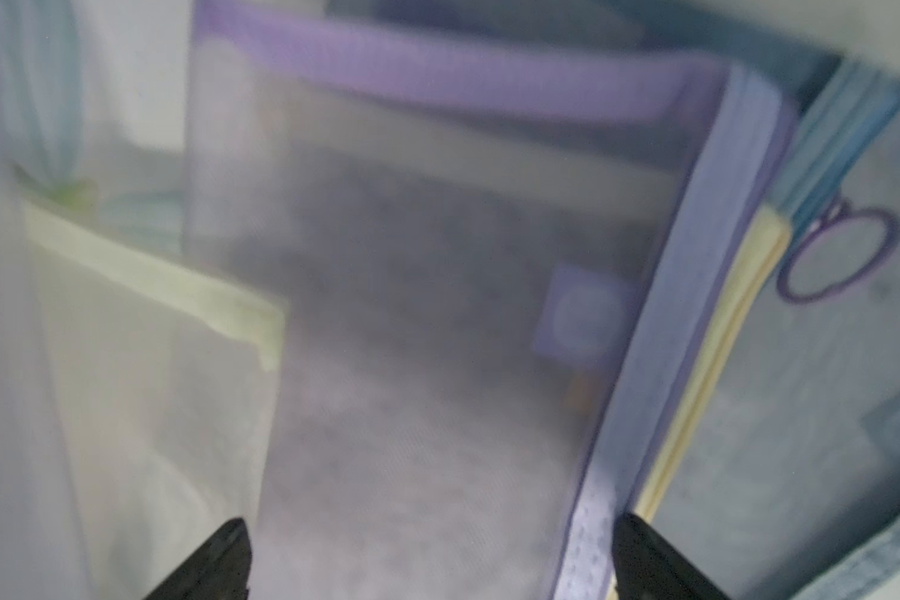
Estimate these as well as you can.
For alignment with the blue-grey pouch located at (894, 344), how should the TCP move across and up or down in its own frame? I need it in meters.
right 0.127 and up 0.027
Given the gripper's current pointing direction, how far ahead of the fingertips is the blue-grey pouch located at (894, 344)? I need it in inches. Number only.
1.2
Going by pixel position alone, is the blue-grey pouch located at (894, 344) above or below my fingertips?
above
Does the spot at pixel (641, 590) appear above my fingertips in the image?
no
